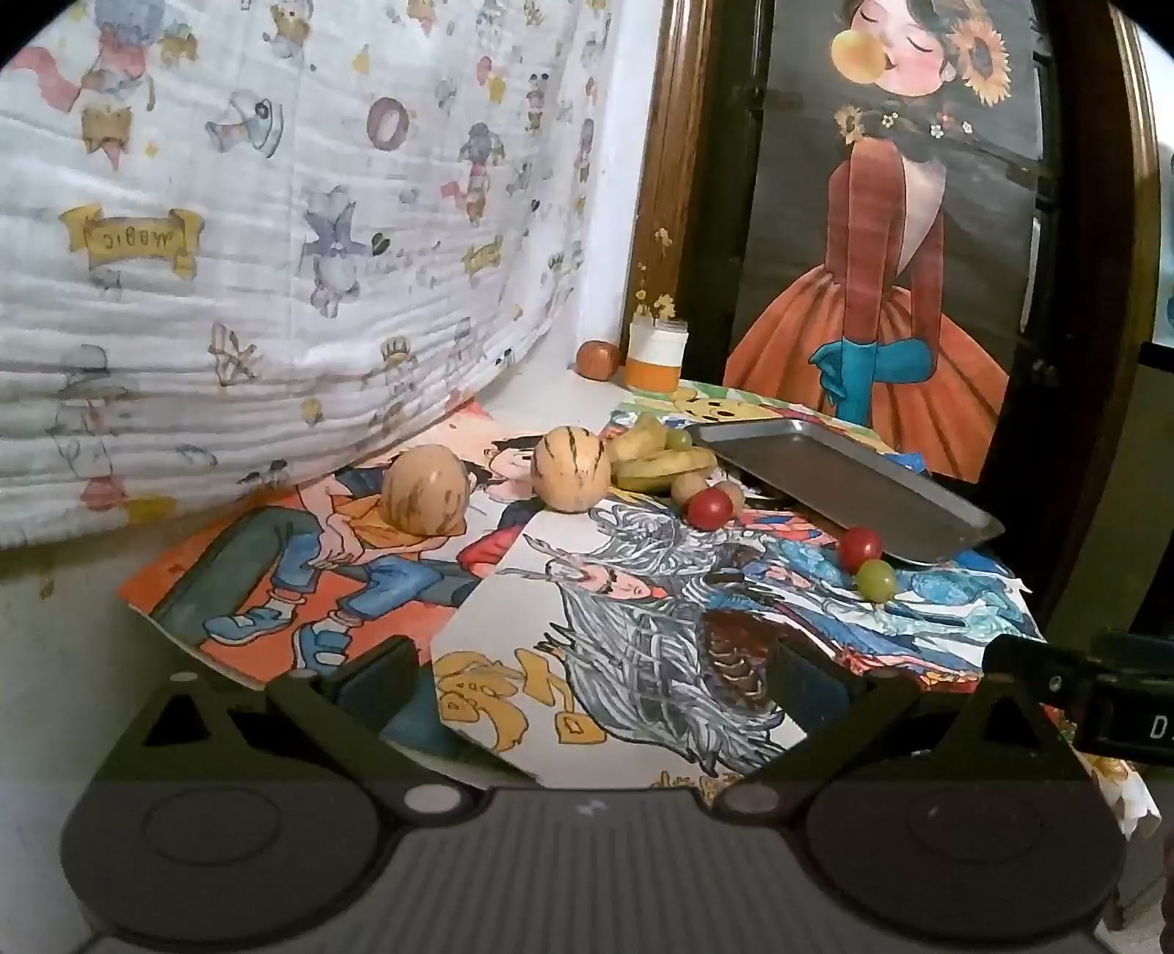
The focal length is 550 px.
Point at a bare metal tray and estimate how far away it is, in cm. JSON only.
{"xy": [833, 475], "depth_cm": 48.8}
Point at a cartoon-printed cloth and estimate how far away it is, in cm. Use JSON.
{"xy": [279, 230], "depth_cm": 20.3}
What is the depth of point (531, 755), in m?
0.15
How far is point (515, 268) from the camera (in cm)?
49.9
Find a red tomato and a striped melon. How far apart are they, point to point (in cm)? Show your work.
Red tomato: pixel (711, 508), depth ≈ 34.1 cm
Striped melon: pixel (572, 465), depth ≈ 31.8 cm
Gap across the image ≈ 9.1 cm
Depth gap = 34.1 − 31.8 = 2.3 cm
Straight-line distance = √(gap across the image² + depth gap²) = √(9.1² + 2.3²) = 9.4 cm
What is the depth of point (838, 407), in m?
0.95
